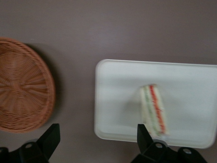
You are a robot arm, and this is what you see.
### Along the viewing direction, how far away is the surface at <203, 72>, in centimetres? Answer in a sentence.
The surface at <203, 72> appears at a camera distance of 37.8 cm.

### How far back from the lens is the cream tray @ <115, 95>, in centimetres? Answer in a sentence.
Along the camera's viewing axis, the cream tray @ <115, 95> is 41.7 cm out.

### Looking at this photo, is the reddish-brown wicker basket @ <20, 88> farther from the camera than the sandwich @ <154, 108>? Return a boolean.
true

### Measure the straight-line distance from the surface at <190, 54> to the reddish-brown wicker basket @ <20, 88>. Report lengths in centimetres. Answer in a sentence.
The surface at <190, 54> and the reddish-brown wicker basket @ <20, 88> are 53.6 cm apart.

### how far away is the surface at <45, 111> from the camera in this shot
Report lengths in centimetres. Answer in a sentence.
Seen from the camera, the surface at <45, 111> lies at a depth of 40.6 cm.

